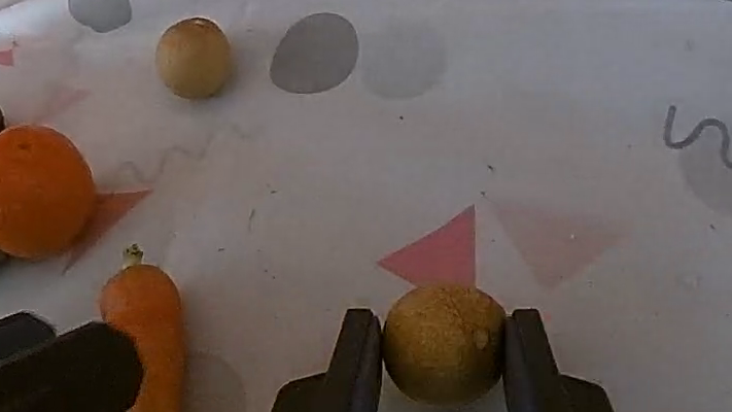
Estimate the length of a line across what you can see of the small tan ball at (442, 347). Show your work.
True span ≈ 2.4 cm
Edge pixels: (439, 405), (446, 283)
Span in pixels = √((446 − 439)² + (405 − 283)²) = 122 px
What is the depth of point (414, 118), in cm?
17.6
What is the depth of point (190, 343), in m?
0.141
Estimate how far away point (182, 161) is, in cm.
17.9
